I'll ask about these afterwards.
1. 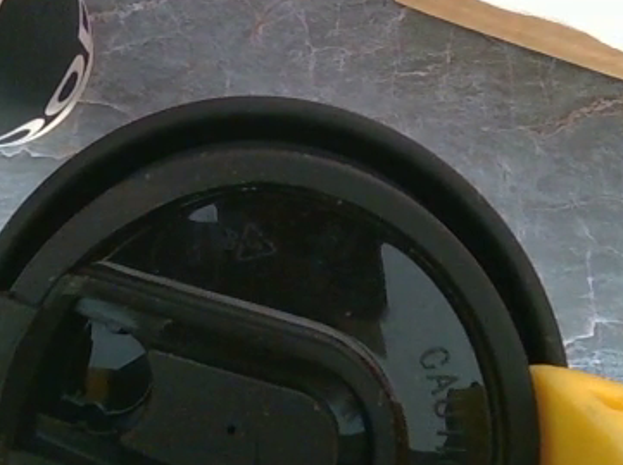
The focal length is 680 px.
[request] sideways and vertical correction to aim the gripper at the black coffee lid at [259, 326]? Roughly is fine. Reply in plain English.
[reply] Move 1 mm right and 17 mm up to align with the black coffee lid at [259, 326].
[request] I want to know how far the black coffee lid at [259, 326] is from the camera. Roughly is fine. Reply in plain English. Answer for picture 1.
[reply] Roughly 83 mm from the viewpoint.
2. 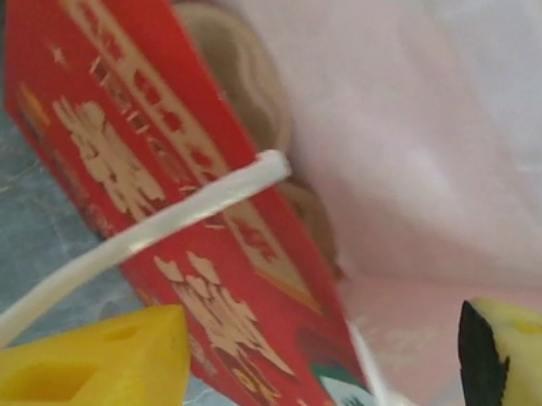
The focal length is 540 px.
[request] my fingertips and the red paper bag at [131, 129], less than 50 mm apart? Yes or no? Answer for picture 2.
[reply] No
